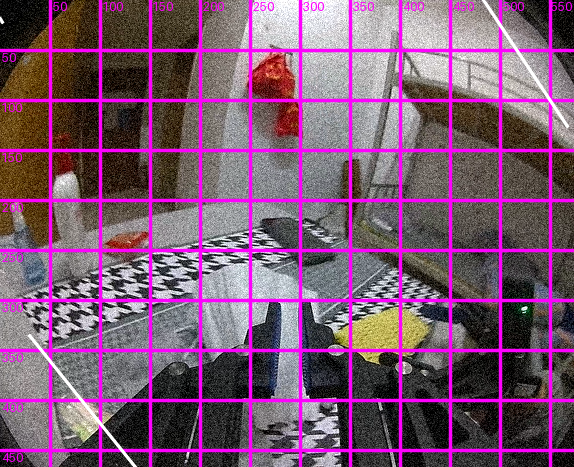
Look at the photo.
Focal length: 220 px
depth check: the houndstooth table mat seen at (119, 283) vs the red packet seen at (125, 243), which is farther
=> the red packet
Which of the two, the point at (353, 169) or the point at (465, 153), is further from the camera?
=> the point at (353, 169)
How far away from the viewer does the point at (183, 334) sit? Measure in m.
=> 0.20m
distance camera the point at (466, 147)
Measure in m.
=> 1.38m
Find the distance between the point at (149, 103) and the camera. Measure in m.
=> 2.40m
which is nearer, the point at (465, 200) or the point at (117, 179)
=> the point at (465, 200)
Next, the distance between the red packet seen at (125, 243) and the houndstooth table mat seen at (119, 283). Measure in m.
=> 0.08m
